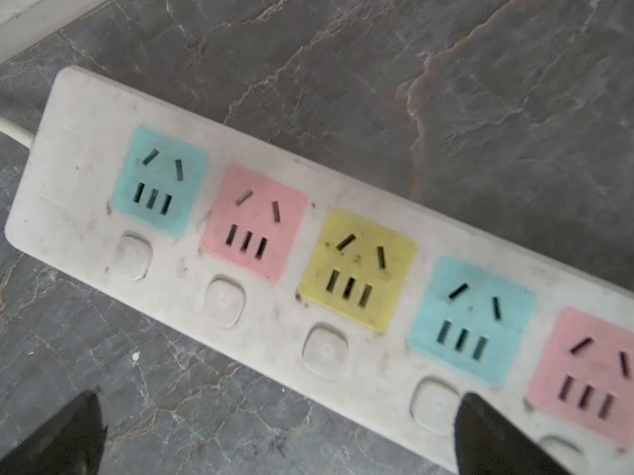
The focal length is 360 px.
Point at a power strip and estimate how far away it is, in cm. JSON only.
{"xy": [278, 293], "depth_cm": 14.0}
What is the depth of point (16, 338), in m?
0.19
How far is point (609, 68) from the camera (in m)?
0.15
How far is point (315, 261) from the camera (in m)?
0.14
